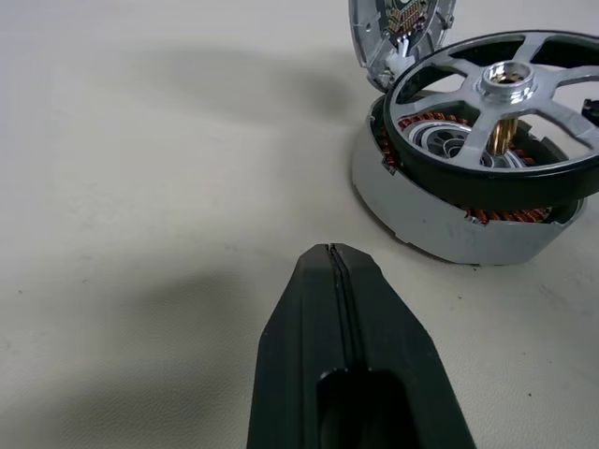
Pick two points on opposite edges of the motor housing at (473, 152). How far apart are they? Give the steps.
Real span ≈ 8.8 cm
Opposite edges: (473, 37), (473, 264)
Span in pixels = 264 − 37 = 227 px
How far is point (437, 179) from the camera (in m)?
0.118
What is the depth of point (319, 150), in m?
0.180
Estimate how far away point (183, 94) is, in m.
0.191
